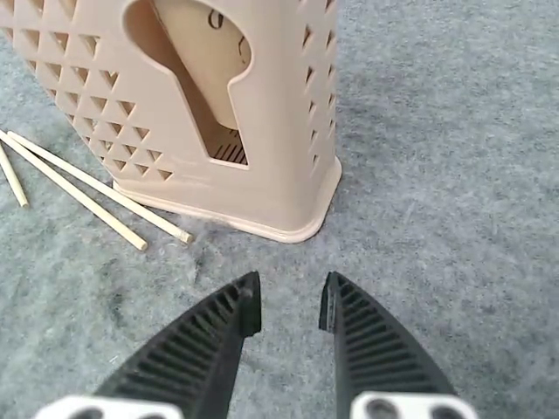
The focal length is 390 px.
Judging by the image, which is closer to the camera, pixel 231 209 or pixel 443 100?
pixel 231 209

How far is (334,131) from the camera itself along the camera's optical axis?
0.730 feet

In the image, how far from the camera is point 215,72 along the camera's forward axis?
0.17 meters

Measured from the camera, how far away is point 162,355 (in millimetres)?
90

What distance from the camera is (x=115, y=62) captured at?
0.16 meters

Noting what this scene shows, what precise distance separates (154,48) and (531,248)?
206 millimetres

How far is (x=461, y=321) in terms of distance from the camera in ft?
0.61

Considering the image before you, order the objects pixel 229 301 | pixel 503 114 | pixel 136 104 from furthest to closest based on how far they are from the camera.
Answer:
pixel 503 114
pixel 136 104
pixel 229 301

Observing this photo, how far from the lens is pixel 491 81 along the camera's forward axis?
11.23 inches

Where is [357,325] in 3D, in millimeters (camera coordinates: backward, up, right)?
(-104, -30, 18)

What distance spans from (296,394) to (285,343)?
23 mm

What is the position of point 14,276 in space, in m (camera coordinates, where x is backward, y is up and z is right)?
(-0.226, -0.038, -0.157)

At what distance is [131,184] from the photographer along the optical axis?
247mm

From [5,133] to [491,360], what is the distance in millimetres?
359

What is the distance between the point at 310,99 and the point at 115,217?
0.477ft

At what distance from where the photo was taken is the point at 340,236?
220 mm

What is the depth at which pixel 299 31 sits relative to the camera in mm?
143

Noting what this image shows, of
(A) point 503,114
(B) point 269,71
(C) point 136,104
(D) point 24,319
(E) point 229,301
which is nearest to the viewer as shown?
(E) point 229,301

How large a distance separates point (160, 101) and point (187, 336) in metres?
0.11

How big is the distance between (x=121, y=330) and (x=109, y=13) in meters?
0.14

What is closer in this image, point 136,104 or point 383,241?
point 136,104

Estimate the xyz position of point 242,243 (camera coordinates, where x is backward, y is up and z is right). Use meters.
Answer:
(-0.224, -0.019, -0.026)

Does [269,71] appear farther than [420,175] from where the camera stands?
No
